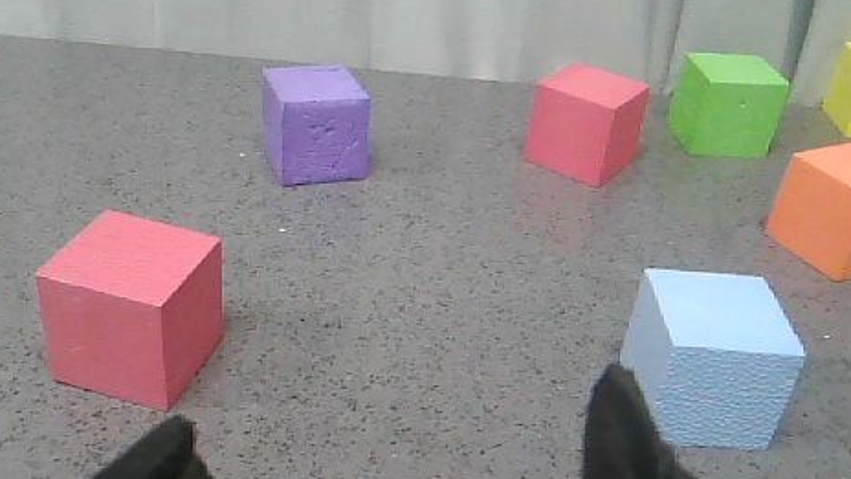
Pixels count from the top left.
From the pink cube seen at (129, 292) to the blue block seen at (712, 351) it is 25.4 centimetres.
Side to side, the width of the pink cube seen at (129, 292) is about 9.2 centimetres.
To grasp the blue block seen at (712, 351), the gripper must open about 8.8 centimetres.
